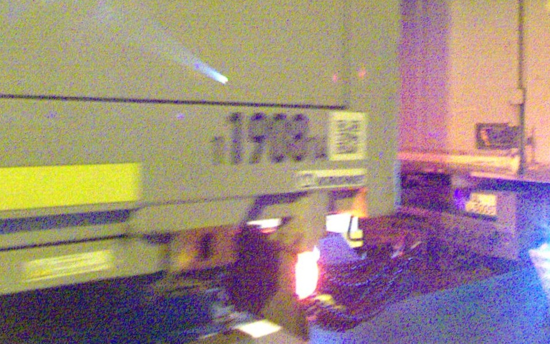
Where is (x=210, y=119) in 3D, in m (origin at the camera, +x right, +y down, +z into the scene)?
(-0.17, -0.14, 1.67)

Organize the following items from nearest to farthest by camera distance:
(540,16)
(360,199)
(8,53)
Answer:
(8,53) < (540,16) < (360,199)

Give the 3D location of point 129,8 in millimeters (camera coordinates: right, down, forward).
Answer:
(-350, -384, 1520)

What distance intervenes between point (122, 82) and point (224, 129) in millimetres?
318

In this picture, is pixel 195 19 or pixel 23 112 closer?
pixel 23 112

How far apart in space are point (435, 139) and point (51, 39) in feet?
10.00

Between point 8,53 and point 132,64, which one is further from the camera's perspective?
point 132,64

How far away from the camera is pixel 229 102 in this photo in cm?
172

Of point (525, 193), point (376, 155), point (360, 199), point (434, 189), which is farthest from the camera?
point (360, 199)

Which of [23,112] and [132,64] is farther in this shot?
[132,64]

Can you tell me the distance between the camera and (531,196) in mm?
3890

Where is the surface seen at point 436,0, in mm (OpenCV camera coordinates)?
(1067, -1085, 3961)

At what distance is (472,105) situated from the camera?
149 inches

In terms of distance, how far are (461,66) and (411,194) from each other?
864 millimetres

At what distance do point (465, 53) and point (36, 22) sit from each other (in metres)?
2.90

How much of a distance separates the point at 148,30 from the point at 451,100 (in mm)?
2774

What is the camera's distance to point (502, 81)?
360 centimetres

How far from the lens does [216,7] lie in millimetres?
1705

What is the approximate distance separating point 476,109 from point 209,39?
2.44m

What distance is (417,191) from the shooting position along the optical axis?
407cm

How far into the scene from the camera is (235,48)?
173 cm

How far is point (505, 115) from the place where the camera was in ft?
11.8

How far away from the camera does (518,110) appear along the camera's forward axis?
352 centimetres
